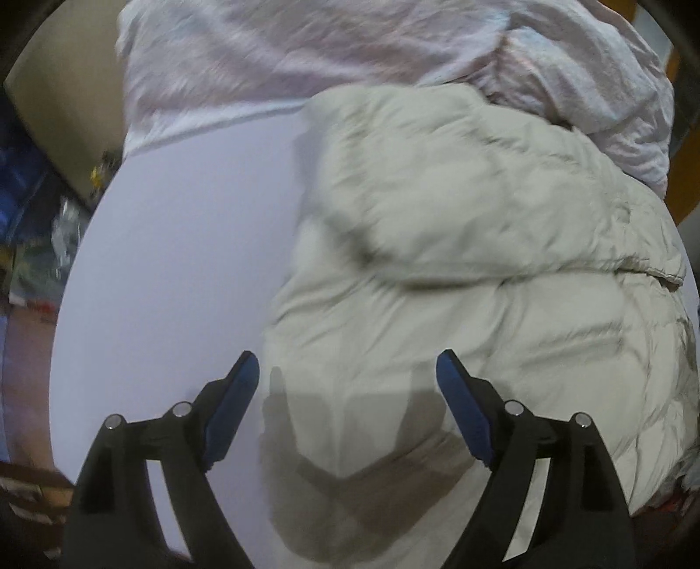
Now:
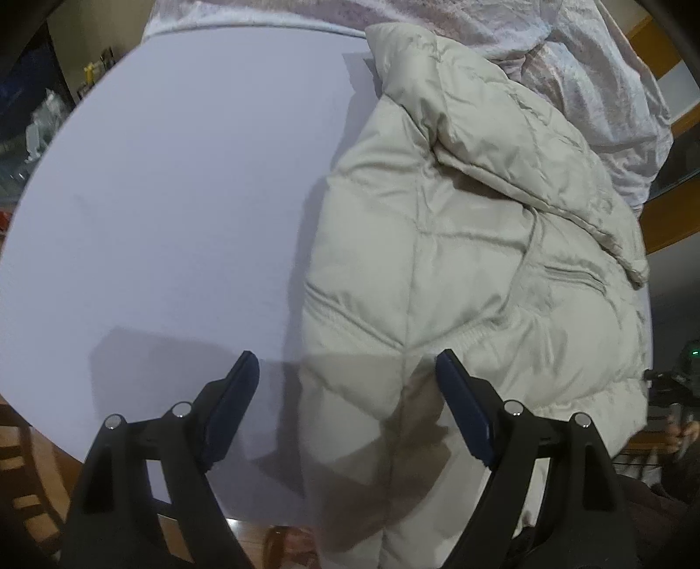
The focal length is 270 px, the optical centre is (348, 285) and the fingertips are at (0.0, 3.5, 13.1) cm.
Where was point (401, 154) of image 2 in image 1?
[327, 286]
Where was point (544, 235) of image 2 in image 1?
[524, 317]
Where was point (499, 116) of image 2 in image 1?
[446, 182]
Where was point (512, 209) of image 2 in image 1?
[480, 299]
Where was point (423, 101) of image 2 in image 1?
[337, 215]
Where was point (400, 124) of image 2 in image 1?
[323, 248]
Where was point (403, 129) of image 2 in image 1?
[328, 251]
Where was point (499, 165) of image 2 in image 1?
[449, 256]
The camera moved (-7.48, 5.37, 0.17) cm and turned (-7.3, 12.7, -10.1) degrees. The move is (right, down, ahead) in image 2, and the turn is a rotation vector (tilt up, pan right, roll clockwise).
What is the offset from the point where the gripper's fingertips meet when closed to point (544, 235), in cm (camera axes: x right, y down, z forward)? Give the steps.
In image 1: (524, 317)
Lens distortion: too large to triangulate
Depth ≈ 15.8 cm
Right of the camera ≈ 14.4 cm
Down from the camera ≈ -3.7 cm
From the fingertips = (right, down, depth) - fingertips = (14.4, -3.7, 15.8) - (0.0, 3.5, 13.1) = (14.4, -7.2, 2.7) cm
If I closed now, would that point be between the fingertips? no
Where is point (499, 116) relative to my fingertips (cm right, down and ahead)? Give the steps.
In image 1: (446, 182)
Lens distortion: too large to triangulate
Depth ≈ 15.3 cm
Right of the camera ≈ 11.7 cm
Down from the camera ≈ -13.1 cm
From the fingertips = (right, down, depth) - fingertips = (11.7, -13.1, 15.3) - (0.0, 3.5, 13.1) = (11.7, -16.6, 2.2) cm
If I closed now, would that point be between the fingertips? no
